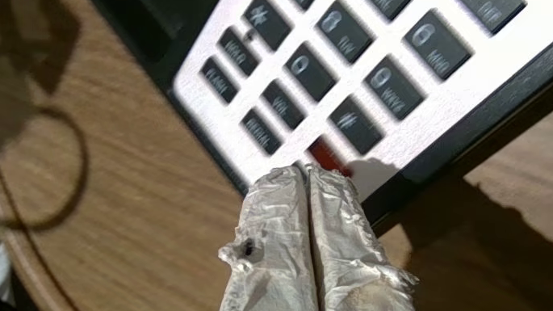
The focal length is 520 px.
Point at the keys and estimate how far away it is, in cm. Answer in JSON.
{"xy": [353, 28], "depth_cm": 13.7}
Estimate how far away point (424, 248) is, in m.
0.175
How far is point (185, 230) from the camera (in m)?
0.233
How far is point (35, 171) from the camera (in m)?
0.283
